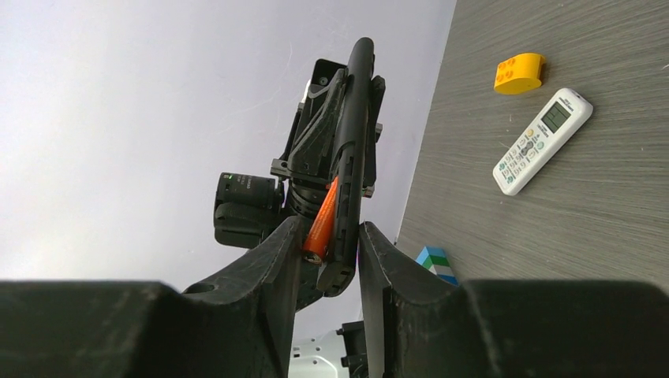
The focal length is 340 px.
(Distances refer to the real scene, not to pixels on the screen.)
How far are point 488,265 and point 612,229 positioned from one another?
0.536ft

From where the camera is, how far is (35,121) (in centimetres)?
62.2

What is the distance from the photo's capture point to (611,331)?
0.103ft

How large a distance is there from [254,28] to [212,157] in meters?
0.27

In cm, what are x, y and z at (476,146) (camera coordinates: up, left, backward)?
(6.7, -21.7, -52.5)

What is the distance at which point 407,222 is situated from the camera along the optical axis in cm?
69.6

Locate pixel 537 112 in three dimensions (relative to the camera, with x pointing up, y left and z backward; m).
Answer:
(0.098, -0.251, -0.423)

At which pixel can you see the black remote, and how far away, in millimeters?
(355, 119), 168 millimeters

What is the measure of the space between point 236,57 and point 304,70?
136 mm

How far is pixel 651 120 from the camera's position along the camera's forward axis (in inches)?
11.70

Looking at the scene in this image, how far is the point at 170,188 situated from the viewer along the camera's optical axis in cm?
68.6

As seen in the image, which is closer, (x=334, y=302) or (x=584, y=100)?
(x=584, y=100)

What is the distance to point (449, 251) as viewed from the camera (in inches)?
21.26

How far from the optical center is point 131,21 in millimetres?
628

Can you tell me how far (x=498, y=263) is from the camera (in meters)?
0.43

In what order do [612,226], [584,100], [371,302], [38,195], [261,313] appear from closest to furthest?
[261,313]
[371,302]
[612,226]
[584,100]
[38,195]

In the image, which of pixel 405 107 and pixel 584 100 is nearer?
pixel 584 100

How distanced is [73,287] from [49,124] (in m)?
0.79
